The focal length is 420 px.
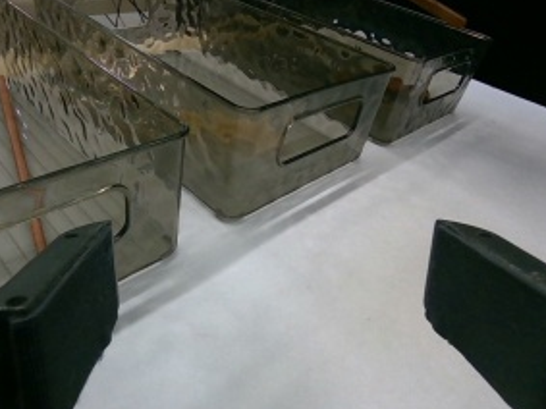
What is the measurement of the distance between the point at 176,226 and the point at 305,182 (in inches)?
4.46

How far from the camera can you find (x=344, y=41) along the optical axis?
1.179 ft

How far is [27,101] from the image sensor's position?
1.048ft

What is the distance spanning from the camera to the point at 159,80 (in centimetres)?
24.6

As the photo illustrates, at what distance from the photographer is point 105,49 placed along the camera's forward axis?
27.9 cm

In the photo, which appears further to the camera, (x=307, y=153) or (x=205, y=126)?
(x=307, y=153)

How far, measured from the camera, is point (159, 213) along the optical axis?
19.8 cm

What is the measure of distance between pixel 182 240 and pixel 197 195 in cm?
4.0

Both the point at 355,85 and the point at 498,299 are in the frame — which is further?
the point at 355,85

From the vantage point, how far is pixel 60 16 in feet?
1.017

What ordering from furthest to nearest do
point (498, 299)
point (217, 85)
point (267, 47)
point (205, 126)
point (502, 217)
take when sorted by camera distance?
point (217, 85), point (267, 47), point (502, 217), point (205, 126), point (498, 299)

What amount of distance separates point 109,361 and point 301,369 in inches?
3.32

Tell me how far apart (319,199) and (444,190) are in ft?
0.359

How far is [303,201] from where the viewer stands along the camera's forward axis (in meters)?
0.288

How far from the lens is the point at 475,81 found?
0.559 m

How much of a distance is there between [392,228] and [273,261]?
0.302ft

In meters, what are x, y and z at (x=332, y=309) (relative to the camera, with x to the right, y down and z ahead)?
(0.030, 0.054, 0.218)

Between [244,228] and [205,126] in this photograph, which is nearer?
[205,126]

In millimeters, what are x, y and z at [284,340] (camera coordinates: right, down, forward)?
(5, 64, 197)

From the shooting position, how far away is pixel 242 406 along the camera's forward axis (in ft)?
0.550

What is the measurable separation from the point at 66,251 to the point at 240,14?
1.185ft

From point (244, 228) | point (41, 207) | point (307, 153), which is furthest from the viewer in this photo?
point (307, 153)

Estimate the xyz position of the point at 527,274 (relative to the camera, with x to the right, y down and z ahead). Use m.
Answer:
(0.044, 0.012, 0.076)
